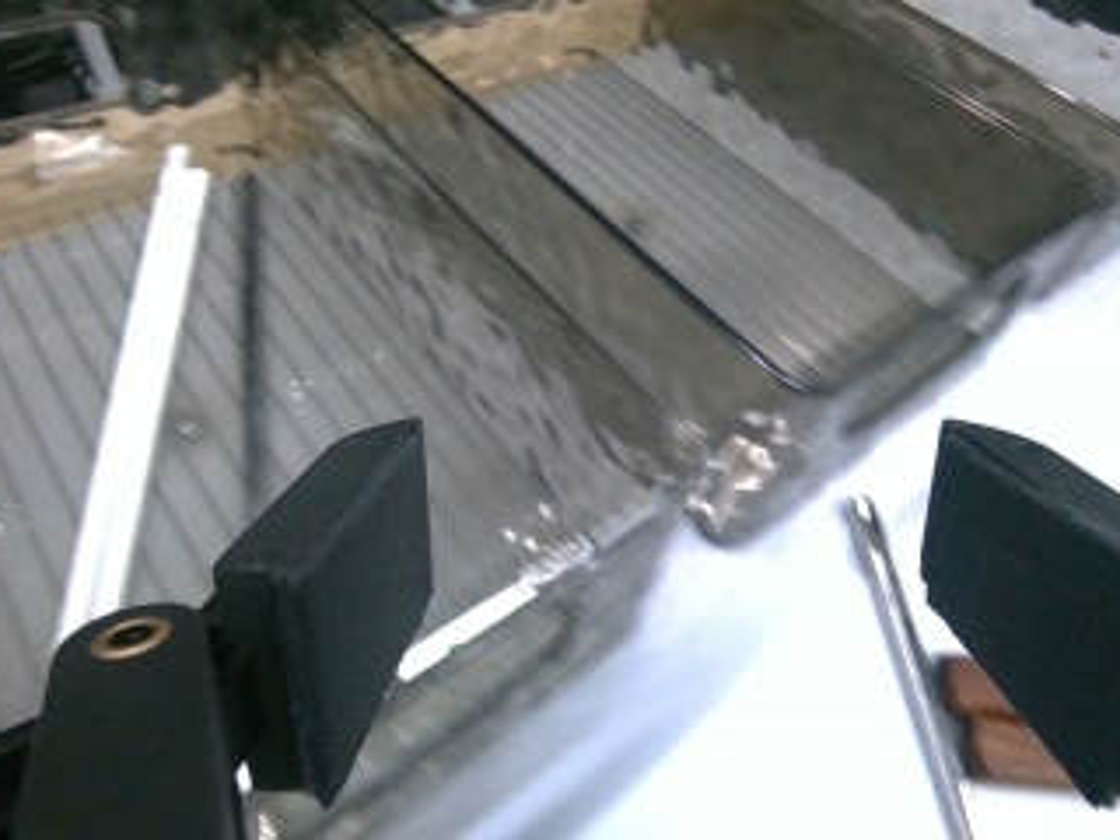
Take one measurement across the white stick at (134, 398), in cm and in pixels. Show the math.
Physical span ≈ 1.6 cm
Edges: (110, 393), (165, 405)
Span in pixels = √((165 - 110)² + (405 - 393)²) = 56 px
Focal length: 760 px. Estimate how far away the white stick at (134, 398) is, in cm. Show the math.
Depth = focal length · physical span / span in pixels = 760 · 1.6 / 56 = 21.7 cm
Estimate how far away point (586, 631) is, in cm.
17.8
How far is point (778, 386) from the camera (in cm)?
17.1
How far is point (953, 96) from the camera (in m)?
0.268
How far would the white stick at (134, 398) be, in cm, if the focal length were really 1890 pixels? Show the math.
Depth = focal length · physical span / span in pixels = 1890 · 1.6 / 56 = 54.0 cm
